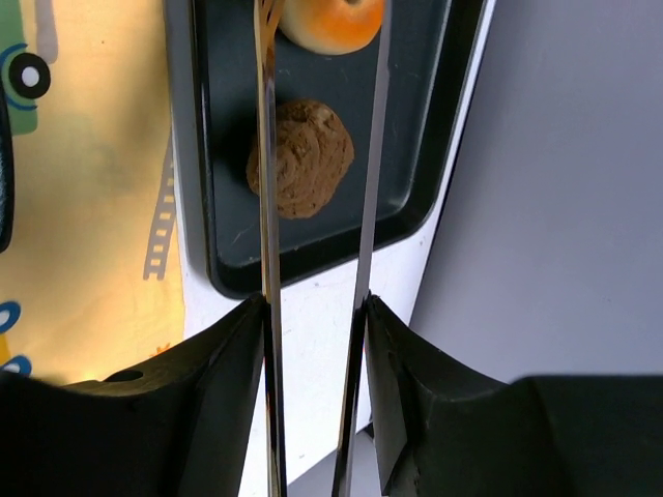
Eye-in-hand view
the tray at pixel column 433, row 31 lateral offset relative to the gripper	8.6cm to the right.
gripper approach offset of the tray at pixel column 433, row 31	26.2cm.
